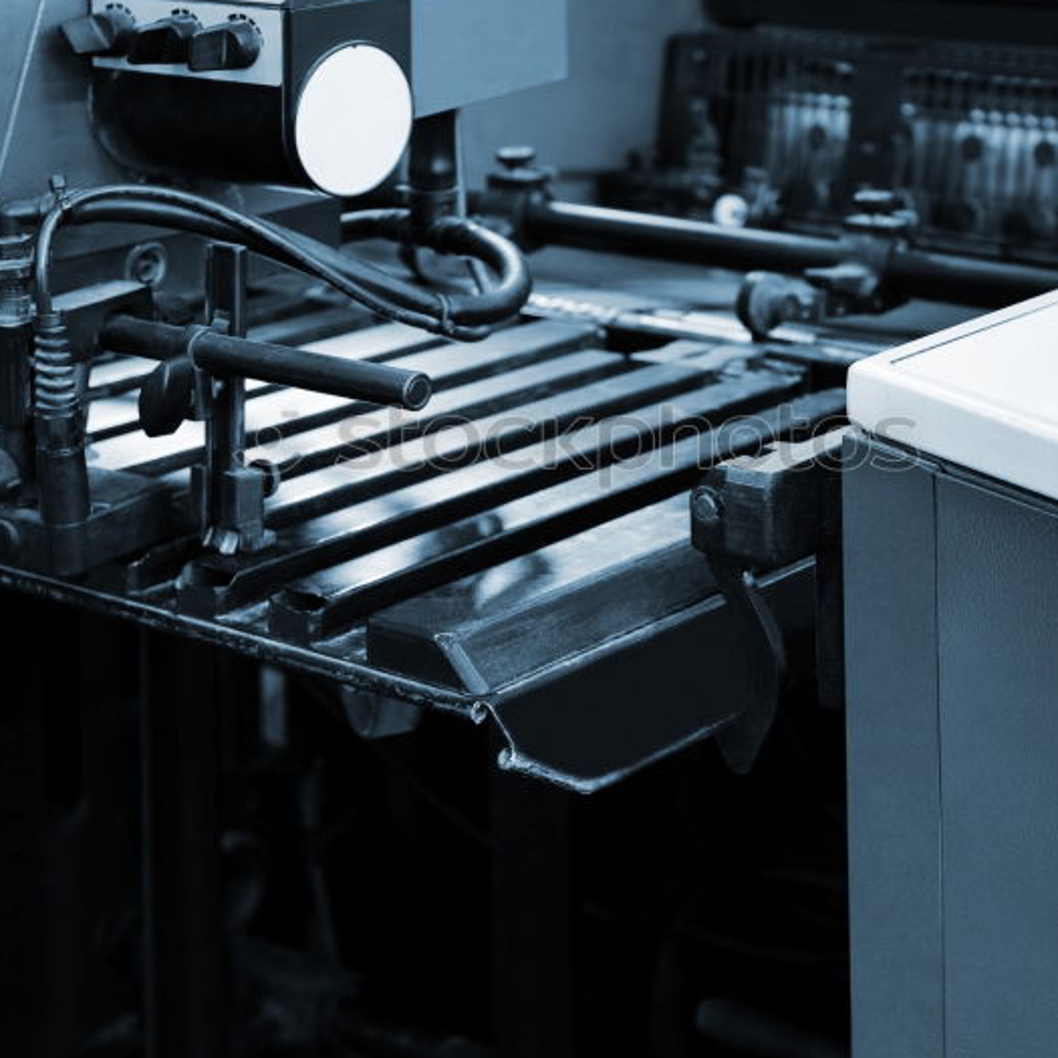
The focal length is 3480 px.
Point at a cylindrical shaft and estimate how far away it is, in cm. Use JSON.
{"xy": [788, 252], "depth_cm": 224.6}
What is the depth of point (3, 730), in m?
2.26
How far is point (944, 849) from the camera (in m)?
1.68
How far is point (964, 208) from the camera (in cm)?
258.2
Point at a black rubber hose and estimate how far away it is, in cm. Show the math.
Position in the image: (307, 254)
Edges: (45, 214), (529, 291)
Span in the image = √((529 - 45)² + (291 - 214)²) = 490 px
Actual span ≈ 26.1 cm
Depth = focal length · actual span / span in the image = 3480 · 26.1 / 490 = 185.4 cm
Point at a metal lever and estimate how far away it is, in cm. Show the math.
Position in the image: (267, 361)
Edges: (101, 329), (428, 393)
Span in the image = √((428 - 101)² + (393 - 329)²) = 333 px
Actual span ≈ 16.9 cm
Depth = focal length · actual span / span in the image = 3480 · 16.9 / 333 = 176.6 cm
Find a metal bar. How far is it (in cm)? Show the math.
Position in the image: (494, 482)
Edges: (228, 587), (788, 377)
Span in the image = √((788 - 228)² + (587 - 377)²) = 598 px
Actual span ≈ 32.8 cm
Depth = focal length · actual span / span in the image = 3480 · 32.8 / 598 = 190.9 cm
